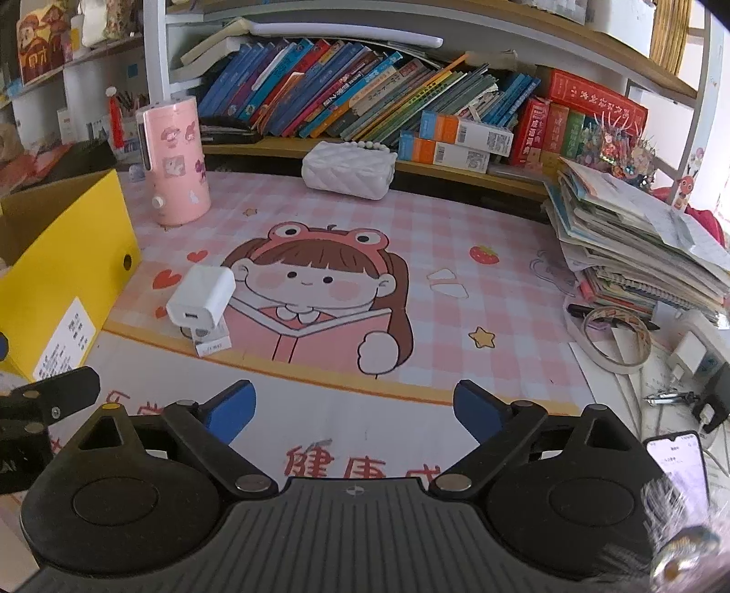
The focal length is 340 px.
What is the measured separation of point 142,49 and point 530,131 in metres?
1.016

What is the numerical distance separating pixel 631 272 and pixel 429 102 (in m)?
0.393

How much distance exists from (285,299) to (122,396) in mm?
169

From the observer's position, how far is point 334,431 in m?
0.216

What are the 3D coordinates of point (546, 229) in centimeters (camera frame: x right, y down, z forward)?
(29.6, -11.2, 45.1)

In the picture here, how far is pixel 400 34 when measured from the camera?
1.307ft

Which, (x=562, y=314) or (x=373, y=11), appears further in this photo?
(x=373, y=11)

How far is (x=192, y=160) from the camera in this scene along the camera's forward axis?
0.362m

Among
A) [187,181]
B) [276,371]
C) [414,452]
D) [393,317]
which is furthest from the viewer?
[187,181]

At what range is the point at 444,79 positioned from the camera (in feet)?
1.463

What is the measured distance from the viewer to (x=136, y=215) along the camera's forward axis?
42.1cm

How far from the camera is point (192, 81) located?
0.505 metres

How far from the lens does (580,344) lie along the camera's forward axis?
278 mm

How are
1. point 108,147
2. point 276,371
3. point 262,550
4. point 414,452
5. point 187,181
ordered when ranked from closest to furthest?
point 262,550
point 414,452
point 276,371
point 187,181
point 108,147

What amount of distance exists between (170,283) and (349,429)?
23.5cm

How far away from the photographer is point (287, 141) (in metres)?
0.549

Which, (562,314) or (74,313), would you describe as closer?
(74,313)

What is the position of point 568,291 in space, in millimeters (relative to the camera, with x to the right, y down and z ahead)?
(254, -14, 342)

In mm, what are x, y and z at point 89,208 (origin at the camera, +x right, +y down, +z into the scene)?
(-238, -86, 232)

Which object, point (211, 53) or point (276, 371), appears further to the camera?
point (211, 53)

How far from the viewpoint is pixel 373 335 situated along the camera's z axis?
11.08 inches

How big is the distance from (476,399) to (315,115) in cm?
56.2

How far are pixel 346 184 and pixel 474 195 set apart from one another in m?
0.212
